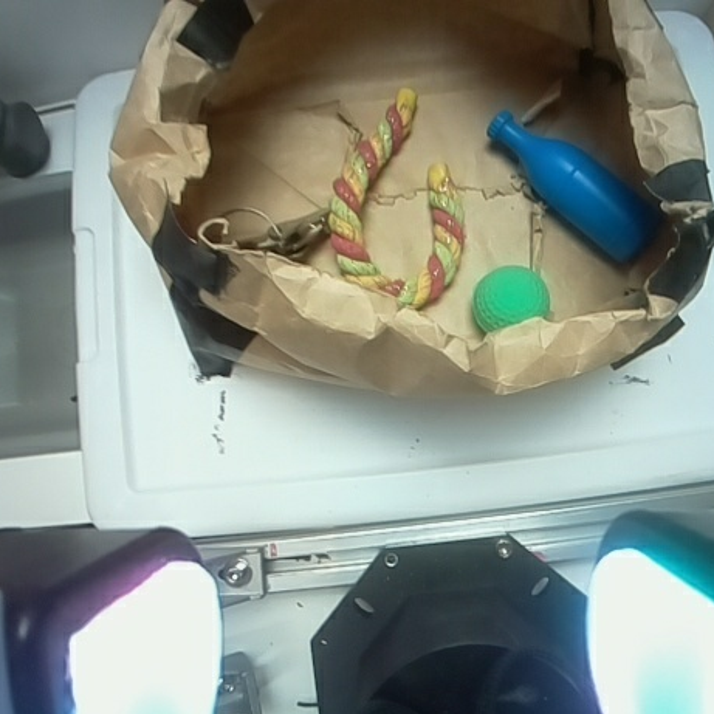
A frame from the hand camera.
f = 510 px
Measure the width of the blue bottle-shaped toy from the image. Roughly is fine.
3 cm.
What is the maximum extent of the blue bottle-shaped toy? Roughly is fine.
11 cm.
